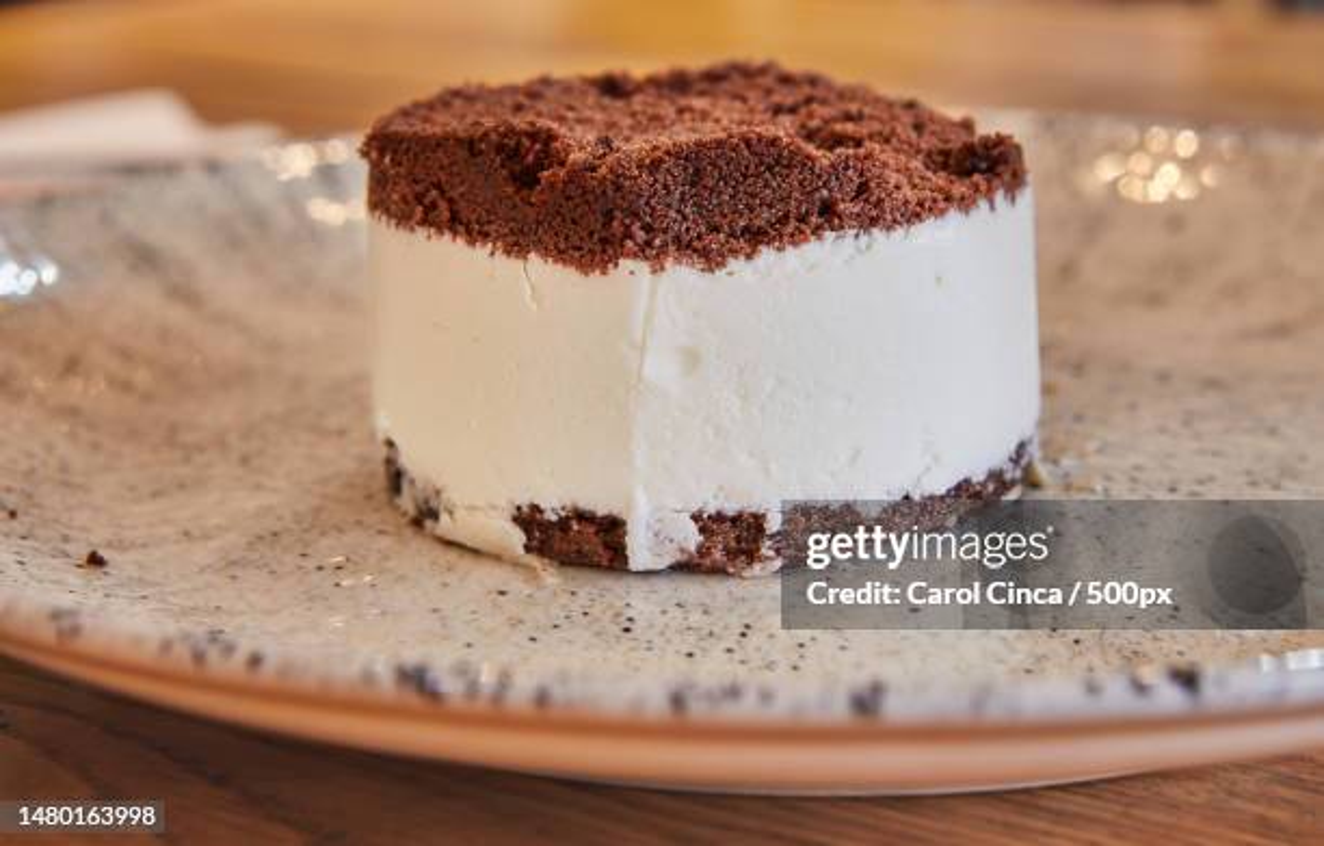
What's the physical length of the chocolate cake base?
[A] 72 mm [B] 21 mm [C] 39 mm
[A]

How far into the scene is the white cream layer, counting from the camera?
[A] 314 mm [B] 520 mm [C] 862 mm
[A]

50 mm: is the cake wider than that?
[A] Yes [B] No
[A]

